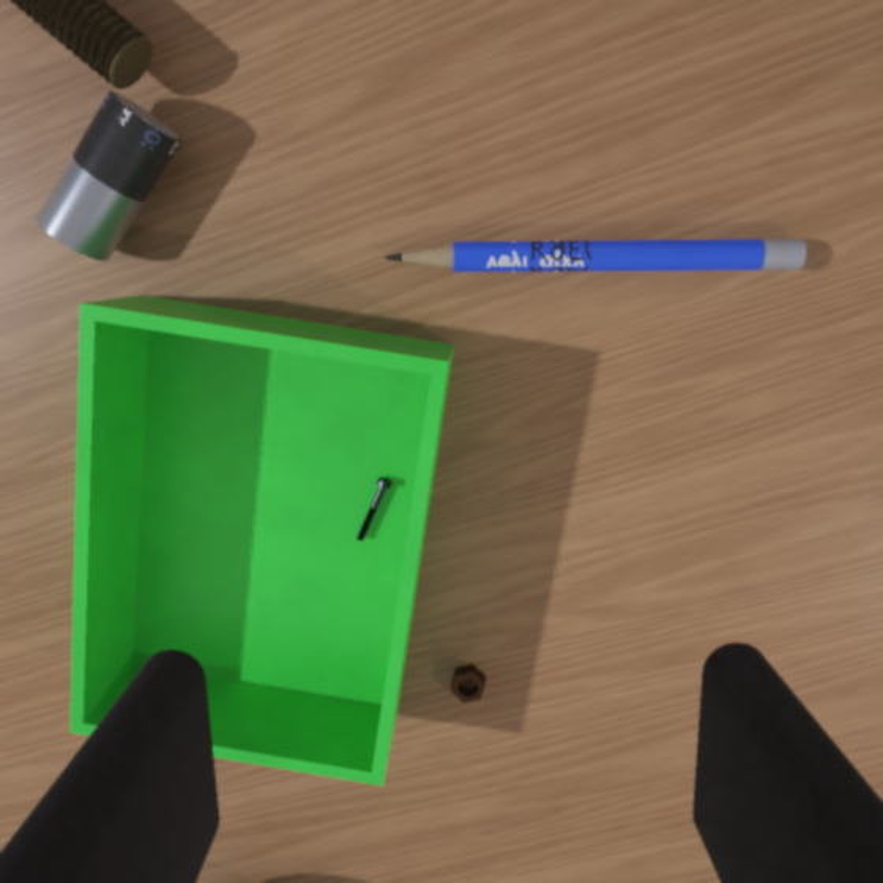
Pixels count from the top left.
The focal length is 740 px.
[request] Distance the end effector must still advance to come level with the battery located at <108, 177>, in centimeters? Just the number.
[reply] 18.4
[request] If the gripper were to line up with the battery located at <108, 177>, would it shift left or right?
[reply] left
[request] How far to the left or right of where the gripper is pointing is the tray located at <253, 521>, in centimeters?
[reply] 7.8 left
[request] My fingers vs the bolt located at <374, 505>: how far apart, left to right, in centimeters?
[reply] 2.9 left
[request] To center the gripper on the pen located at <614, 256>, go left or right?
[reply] right
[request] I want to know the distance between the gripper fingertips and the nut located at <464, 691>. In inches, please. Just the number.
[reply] 9.4
